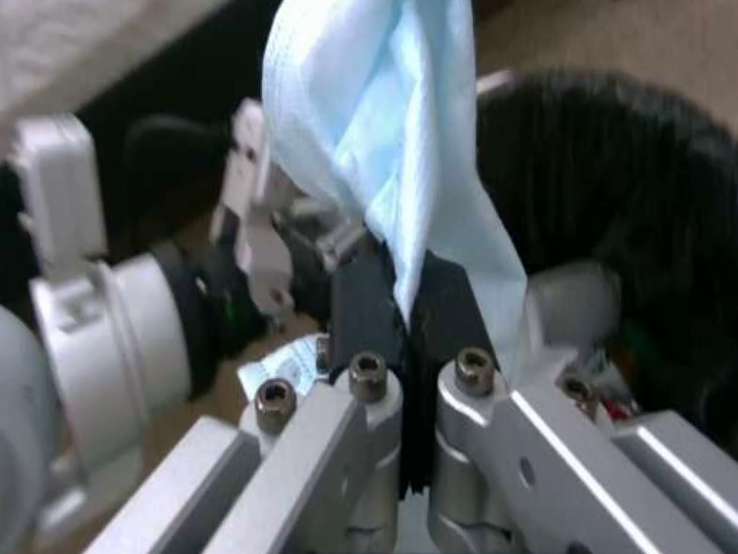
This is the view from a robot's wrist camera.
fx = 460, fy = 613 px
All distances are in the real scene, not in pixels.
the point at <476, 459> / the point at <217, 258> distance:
216 millimetres.
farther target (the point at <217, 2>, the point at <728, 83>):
The point at <728, 83>.
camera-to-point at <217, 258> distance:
271 millimetres.
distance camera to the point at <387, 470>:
92 millimetres.
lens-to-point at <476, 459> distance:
88 millimetres.
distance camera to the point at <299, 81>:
110 millimetres.
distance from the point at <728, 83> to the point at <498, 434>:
847 millimetres.
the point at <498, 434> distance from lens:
82 millimetres.
